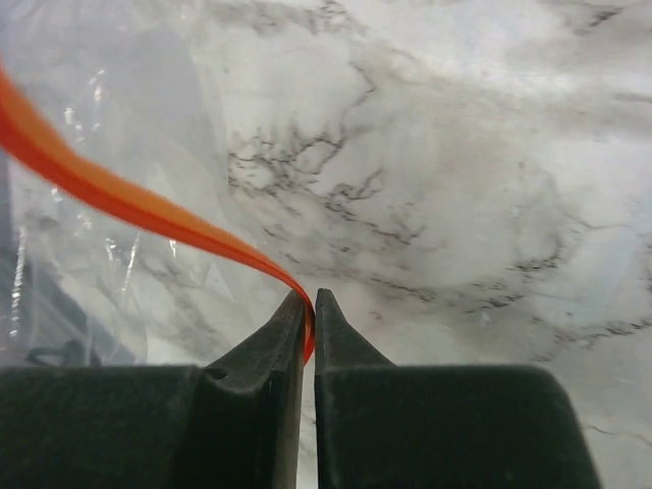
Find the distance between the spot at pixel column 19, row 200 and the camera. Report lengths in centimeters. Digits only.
40.9

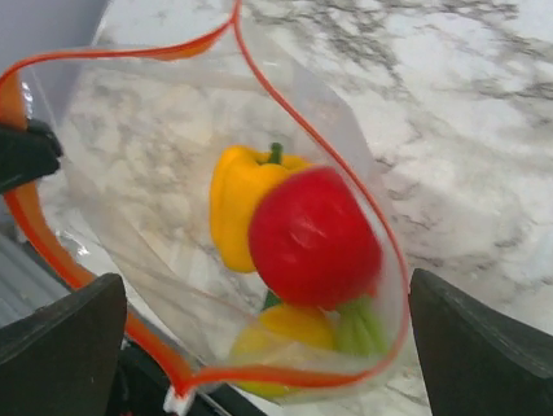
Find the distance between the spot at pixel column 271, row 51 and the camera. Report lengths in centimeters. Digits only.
45.7

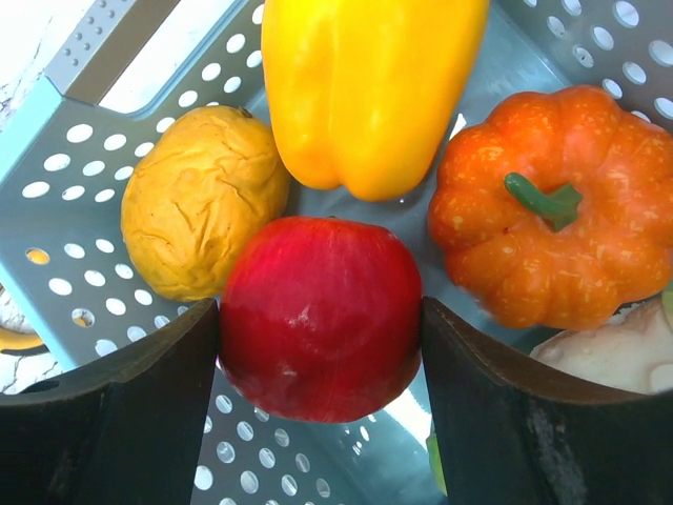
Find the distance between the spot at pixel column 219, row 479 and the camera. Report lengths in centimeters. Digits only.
15.2

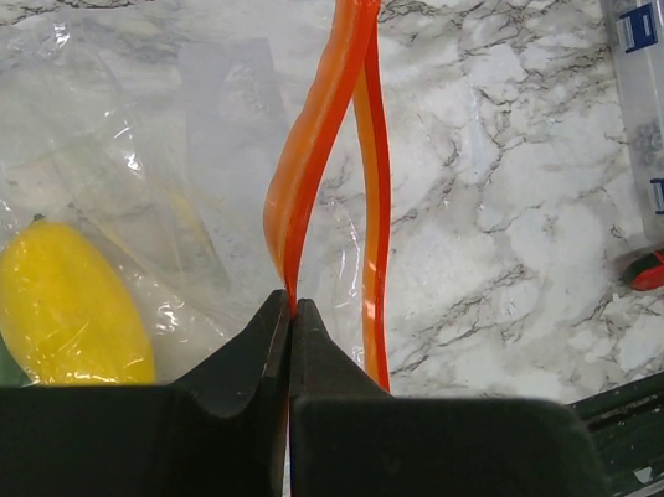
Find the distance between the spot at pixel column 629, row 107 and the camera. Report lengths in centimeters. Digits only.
36.3

